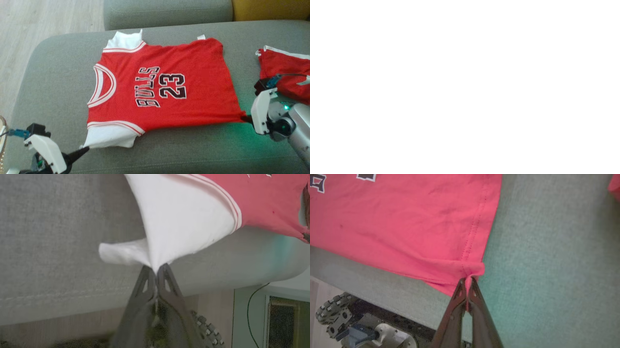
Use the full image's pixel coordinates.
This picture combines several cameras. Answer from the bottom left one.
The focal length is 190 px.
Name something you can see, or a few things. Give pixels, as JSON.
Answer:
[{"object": "cloth", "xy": [162, 240]}]

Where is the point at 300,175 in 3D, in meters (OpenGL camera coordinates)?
(0.318, 0.185, -0.391)

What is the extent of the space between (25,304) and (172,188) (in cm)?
13.9

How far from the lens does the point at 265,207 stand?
285 mm

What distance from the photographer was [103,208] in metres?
0.143

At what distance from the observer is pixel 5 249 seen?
11.8 centimetres

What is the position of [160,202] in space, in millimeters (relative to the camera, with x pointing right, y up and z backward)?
(4, 42, -134)

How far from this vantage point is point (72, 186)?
0.413 ft

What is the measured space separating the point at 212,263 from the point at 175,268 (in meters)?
0.064

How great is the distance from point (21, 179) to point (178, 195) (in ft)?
0.351

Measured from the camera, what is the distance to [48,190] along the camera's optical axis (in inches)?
4.67

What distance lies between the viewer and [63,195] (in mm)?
125

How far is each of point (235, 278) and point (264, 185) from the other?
0.158 m

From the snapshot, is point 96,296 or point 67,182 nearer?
point 67,182

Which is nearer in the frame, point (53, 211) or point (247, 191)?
point (53, 211)

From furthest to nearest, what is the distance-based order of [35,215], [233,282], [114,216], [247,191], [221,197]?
[233,282] → [247,191] → [221,197] → [114,216] → [35,215]

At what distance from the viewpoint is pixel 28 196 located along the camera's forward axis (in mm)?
114

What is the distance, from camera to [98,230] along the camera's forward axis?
147 millimetres
